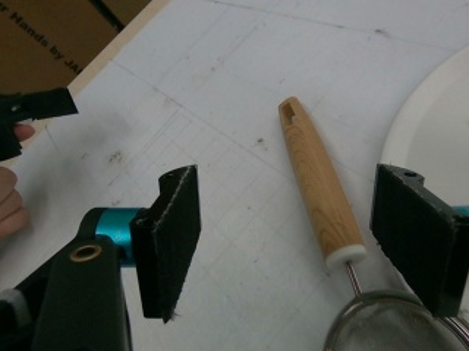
grip width for the wooden handle ... 2 cm.
the wooden handle distance from viewpoint ... 15 cm.
